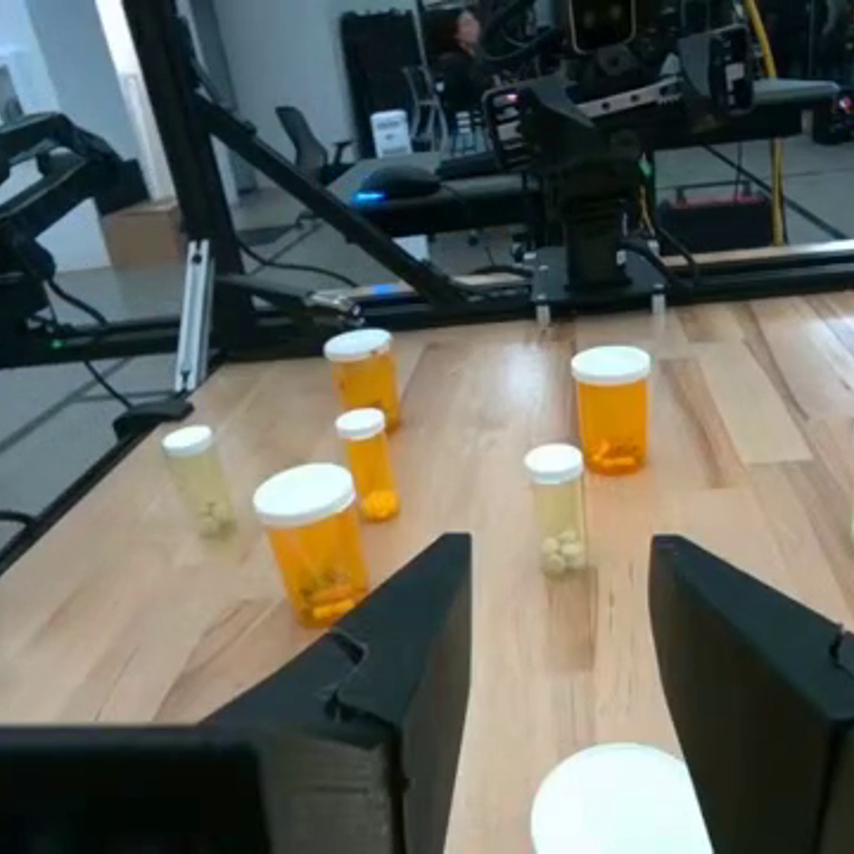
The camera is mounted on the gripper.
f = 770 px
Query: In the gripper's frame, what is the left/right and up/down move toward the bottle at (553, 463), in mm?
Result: right 14, then down 80
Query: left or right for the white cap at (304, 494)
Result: left
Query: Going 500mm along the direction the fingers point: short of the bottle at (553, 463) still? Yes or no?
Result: No
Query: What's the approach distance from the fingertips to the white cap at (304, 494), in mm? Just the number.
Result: 215
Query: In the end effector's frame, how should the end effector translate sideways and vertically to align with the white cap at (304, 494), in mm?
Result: left 97, then down 89
